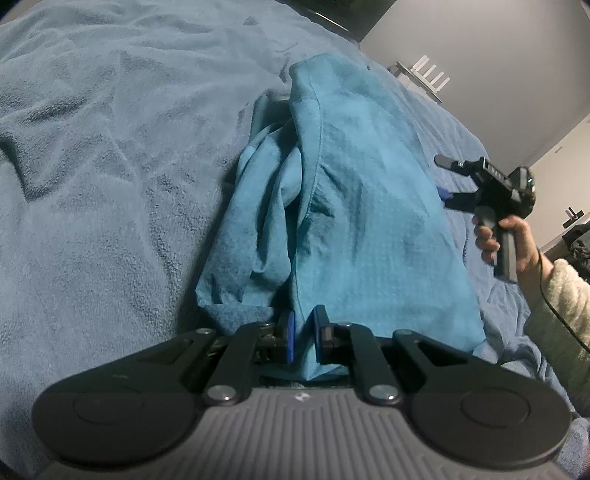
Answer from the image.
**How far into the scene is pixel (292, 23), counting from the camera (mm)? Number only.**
639

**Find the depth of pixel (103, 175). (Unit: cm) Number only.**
17.0

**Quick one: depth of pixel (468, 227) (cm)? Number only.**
43.7

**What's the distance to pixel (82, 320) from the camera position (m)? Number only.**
0.124

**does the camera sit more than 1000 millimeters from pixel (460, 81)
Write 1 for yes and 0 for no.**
1

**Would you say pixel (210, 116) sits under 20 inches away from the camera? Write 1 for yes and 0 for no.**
1

